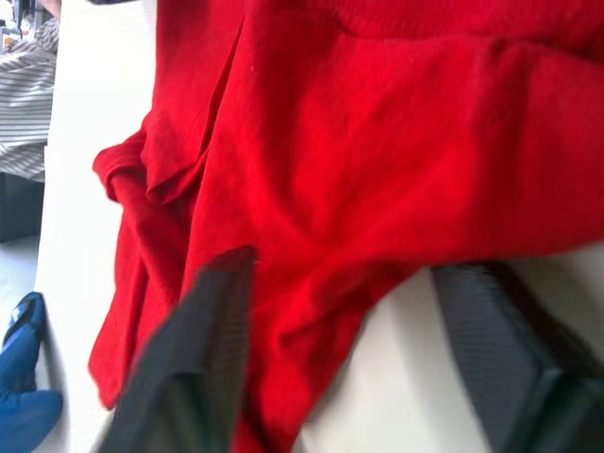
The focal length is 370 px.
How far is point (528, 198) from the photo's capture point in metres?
0.064

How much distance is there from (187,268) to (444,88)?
9.9 cm

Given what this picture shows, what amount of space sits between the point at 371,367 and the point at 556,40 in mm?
95

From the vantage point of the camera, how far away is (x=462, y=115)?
68 millimetres

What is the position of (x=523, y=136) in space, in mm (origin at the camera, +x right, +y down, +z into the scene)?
(38, -15, 63)

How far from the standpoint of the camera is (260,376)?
119mm

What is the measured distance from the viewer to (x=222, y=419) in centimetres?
6.5

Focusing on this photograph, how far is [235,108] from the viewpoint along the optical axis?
11.0cm

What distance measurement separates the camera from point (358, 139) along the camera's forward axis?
0.088m

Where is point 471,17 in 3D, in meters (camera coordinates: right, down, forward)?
(0.033, -0.041, 0.072)

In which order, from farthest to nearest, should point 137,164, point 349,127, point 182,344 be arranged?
point 137,164 > point 349,127 > point 182,344

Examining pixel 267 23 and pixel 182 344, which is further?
pixel 267 23

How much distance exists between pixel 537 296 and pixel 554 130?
2.8 centimetres

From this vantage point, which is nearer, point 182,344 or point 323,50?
point 182,344

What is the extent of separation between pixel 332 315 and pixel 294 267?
0.017 m

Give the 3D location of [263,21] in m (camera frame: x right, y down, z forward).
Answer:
(-0.010, -0.055, 0.099)

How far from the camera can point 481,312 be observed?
0.066m

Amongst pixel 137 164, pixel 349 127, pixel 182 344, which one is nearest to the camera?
pixel 182 344

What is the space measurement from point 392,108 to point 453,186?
24mm

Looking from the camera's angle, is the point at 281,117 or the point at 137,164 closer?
the point at 281,117

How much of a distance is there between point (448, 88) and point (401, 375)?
7.9 cm

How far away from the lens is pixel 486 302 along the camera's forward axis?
0.214 feet

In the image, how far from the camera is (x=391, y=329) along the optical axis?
109mm
